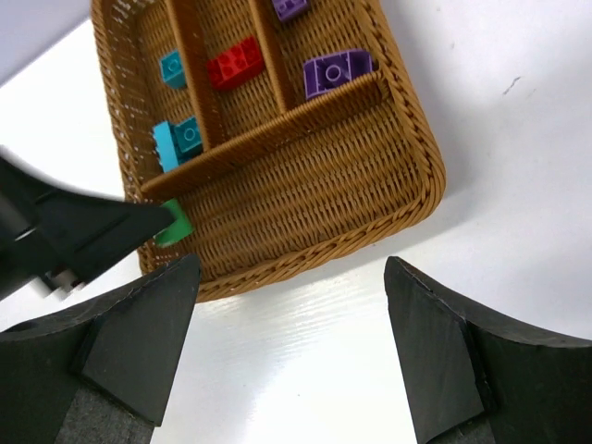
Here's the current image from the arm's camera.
> Which way would a fan aimed from the purple brick located at (327, 71) at the teal-blue lego located at (171, 68) push the air, right or left as seen by the camera? Format: JSON
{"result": "left"}
> If the green lego located at (181, 228) is to end up where the purple brick located at (327, 71) is now, must it go right or left in the camera view? Format: JSON
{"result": "right"}
> Pushed sideways the long way to the frame's border, which border does the teal-blue lego located at (171, 68) hit, right or left? Format: JSON
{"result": "right"}
> Using top-left origin pixel coordinates, which of the purple brick located at (327, 71) or the green lego located at (181, 228) has the maximum vertical coordinate? Format: JSON
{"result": "the green lego"}
> If someone looks at a mirrored copy of this photo, which side, left or right, should they search for the green lego located at (181, 228)? Format: JSON
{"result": "right"}
